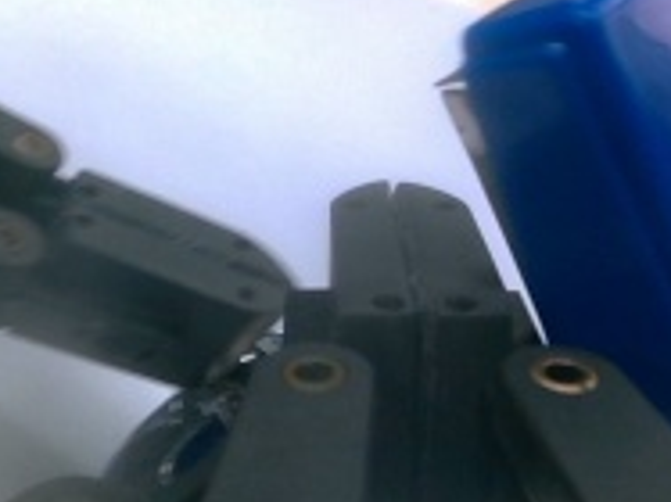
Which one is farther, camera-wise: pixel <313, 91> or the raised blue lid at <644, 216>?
Pixel <313, 91>
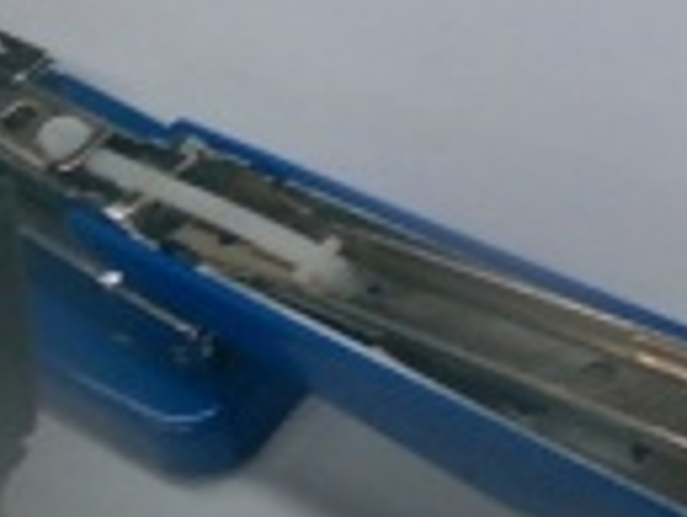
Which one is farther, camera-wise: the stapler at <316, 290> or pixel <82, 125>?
Pixel <82, 125>
